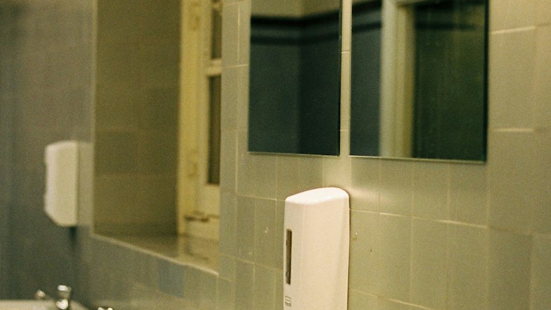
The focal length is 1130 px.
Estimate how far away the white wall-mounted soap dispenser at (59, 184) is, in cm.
458.6
